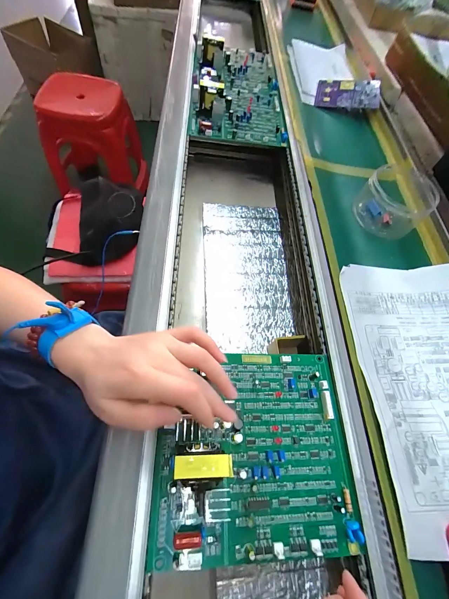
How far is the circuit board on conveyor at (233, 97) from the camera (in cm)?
54.9
